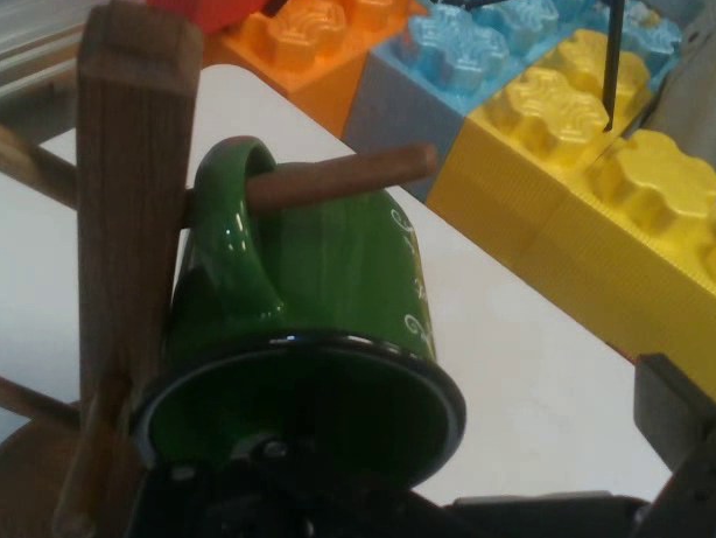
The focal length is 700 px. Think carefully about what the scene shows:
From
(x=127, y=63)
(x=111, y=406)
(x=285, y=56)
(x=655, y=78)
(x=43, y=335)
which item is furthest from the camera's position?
(x=655, y=78)

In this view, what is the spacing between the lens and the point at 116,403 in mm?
203

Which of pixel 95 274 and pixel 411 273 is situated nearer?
pixel 95 274

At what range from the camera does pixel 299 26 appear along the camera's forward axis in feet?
2.644

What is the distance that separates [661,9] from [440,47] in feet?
1.736

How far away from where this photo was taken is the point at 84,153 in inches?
5.93

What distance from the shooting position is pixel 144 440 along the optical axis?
187 millimetres

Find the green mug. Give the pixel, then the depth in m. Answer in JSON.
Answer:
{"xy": [329, 266], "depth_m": 0.190}

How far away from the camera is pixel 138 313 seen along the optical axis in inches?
7.49

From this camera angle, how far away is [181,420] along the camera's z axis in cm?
19.3

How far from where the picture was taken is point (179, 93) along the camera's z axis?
0.140 m

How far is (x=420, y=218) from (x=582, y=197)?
12.88 inches

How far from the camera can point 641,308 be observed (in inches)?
33.21

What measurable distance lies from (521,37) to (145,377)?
888mm

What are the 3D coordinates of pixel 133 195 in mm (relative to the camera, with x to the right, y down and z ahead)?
(-50, -17, 159)

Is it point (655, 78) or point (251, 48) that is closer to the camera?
point (251, 48)

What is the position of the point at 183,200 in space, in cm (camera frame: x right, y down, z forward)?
(-4.2, -1.6, 16.8)

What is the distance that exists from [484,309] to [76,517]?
1.330ft
